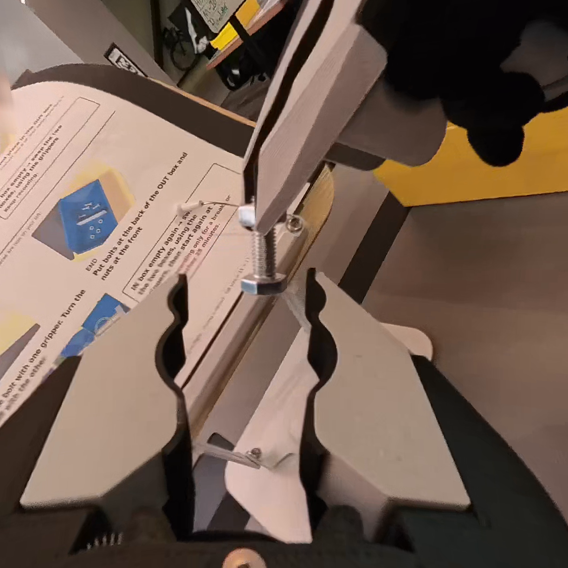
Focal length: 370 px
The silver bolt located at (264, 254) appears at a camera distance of 14.6 cm.
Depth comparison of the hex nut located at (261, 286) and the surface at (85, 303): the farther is the surface at (85, 303).
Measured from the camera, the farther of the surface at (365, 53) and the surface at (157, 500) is the surface at (365, 53).
